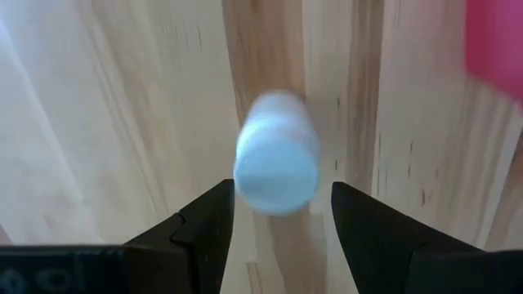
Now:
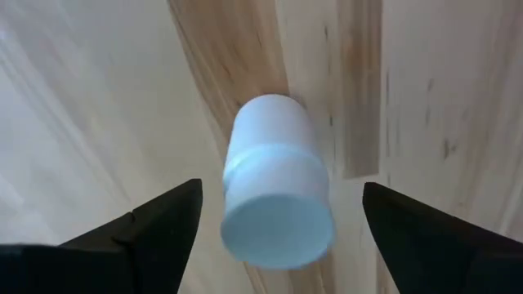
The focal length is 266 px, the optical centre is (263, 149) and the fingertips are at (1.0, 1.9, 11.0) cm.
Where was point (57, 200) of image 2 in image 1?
[110, 201]
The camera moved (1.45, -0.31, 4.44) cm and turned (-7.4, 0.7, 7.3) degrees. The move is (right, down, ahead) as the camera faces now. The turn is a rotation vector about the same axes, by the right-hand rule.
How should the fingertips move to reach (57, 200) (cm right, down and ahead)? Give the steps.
In image 1: (110, 201)
Lens distortion: small
Without the rotation = (110, 201) rotated by (7.4, -0.7, -7.3) degrees = (115, 185)
Disparity in x = 115 − 57 = 58 px
Pixels from centre = 115 − 263 = -148 px
Depth = (focal length × move right − pixels from centre × move ahead) / disparity = (266 × 1.45 − (-148) × 4.44) / 58 = (385.7 − (-657.12)) / 58 = 1042.82 / 58 = 18.0 cm
Right of the camera ≈ -14.2 cm
Down from the camera ≈ 3.5 cm
From the fingertips = (right, down, depth) − fingertips = (-14.2, 3.5, 18.0) − (1.0, 1.9, 11.0) = (-15.2, 1.6, 7.0) cm
Between the fingers? no
